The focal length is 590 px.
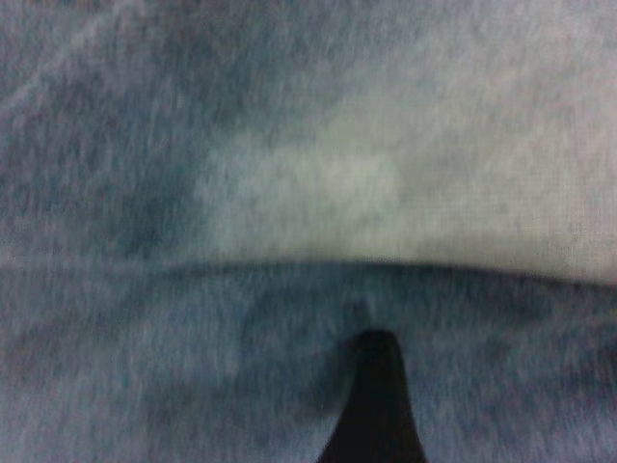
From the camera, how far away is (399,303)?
4.92 inches

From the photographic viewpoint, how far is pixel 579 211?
0.386ft

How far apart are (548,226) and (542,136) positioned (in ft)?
0.059

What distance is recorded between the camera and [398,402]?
9.6 centimetres

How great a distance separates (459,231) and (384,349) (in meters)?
0.028

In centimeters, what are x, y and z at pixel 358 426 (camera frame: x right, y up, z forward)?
(0.7, -2.8, 8.9)

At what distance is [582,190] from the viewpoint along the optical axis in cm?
11.7

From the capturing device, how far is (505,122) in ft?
0.385

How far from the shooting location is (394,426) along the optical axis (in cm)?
8.9

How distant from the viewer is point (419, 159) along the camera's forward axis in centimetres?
11.8

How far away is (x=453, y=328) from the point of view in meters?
0.125

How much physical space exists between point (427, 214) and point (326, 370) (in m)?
0.039

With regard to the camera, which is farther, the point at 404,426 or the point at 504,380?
the point at 504,380

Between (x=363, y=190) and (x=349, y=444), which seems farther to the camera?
(x=363, y=190)

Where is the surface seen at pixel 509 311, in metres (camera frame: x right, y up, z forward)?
(0.041, -0.015, 0.126)

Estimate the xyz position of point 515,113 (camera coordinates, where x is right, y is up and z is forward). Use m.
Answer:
(0.040, 0.025, 0.118)

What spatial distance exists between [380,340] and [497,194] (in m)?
0.037

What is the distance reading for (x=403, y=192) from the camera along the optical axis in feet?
0.389

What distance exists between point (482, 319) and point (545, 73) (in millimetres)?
51

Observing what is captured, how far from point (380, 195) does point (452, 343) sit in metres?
0.035

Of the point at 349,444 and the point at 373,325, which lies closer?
the point at 349,444
